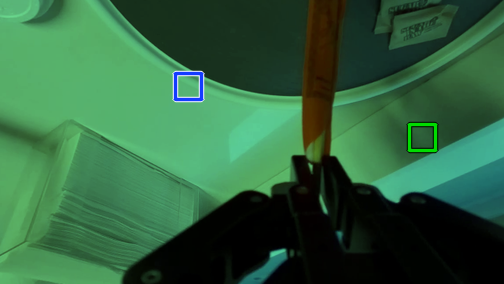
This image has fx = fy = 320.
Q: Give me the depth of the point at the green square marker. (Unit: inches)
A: 16.7
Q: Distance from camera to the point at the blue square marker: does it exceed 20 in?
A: No
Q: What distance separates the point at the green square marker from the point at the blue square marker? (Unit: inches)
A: 12.5
